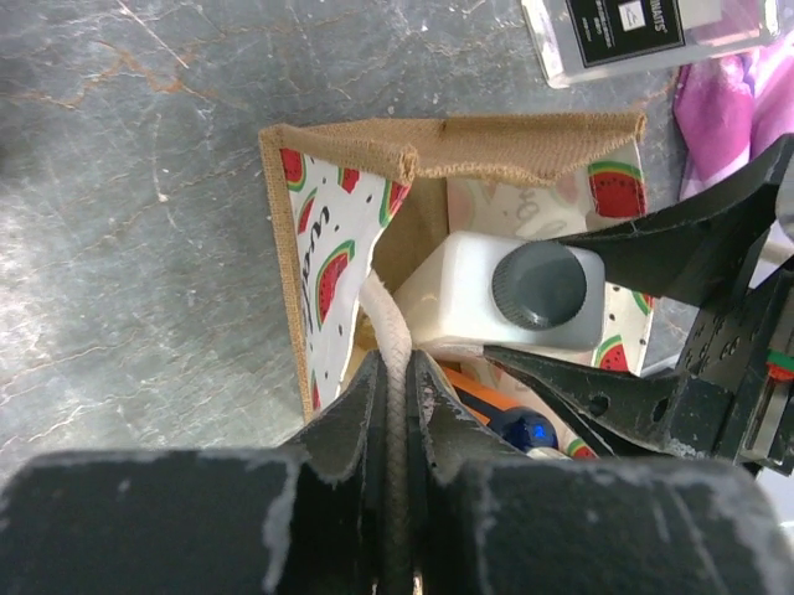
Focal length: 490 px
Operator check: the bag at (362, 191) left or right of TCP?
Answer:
left
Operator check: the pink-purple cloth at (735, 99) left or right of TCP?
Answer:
right
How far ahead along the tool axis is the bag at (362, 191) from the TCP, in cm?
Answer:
~6.3 cm
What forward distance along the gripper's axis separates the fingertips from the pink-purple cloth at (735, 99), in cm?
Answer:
~31.2 cm
